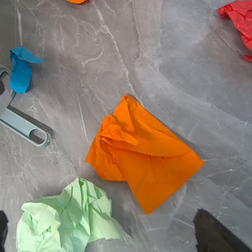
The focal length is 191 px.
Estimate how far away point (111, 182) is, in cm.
20.6
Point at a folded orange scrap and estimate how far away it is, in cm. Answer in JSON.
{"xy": [144, 152], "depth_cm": 19.9}
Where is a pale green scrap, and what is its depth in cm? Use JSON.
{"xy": [64, 230], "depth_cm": 15.9}
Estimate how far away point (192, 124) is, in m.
0.22
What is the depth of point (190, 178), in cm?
20.1
